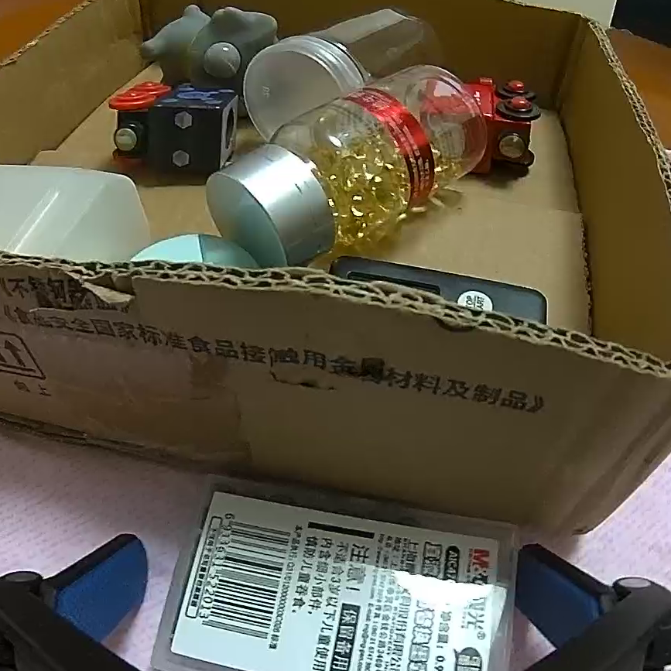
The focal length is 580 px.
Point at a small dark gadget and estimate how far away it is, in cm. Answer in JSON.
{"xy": [481, 291], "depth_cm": 16.7}
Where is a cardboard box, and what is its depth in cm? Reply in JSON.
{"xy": [305, 374], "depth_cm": 11.1}
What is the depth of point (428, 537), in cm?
14.4
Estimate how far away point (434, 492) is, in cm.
14.2
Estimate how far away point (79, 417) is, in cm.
15.1
